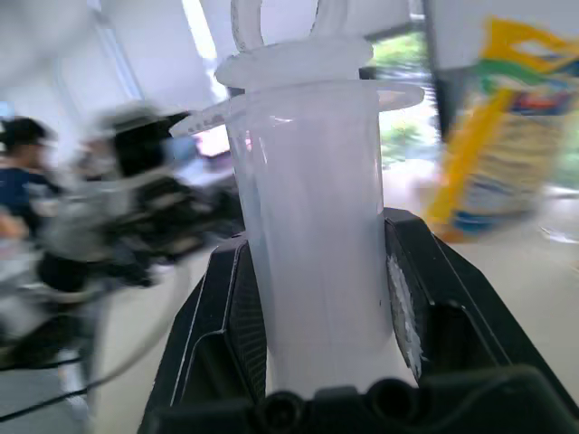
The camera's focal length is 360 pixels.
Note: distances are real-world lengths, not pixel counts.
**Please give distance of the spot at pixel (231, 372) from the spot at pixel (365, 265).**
3.6 centimetres.

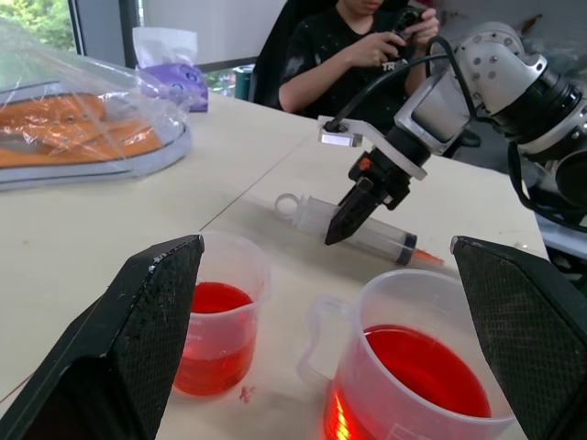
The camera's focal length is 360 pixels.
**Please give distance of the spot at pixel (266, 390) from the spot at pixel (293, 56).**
97.4 centimetres.

